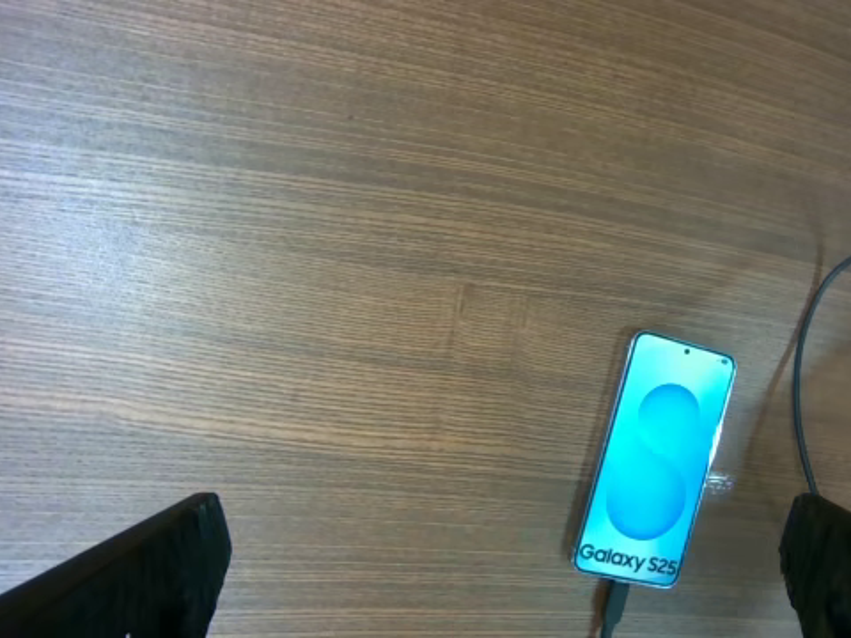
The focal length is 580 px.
[INFO] the phone @ (674, 390) depth value: 13.4 inches
[INFO] the phone @ (674, 390) measured length: 5.7 inches
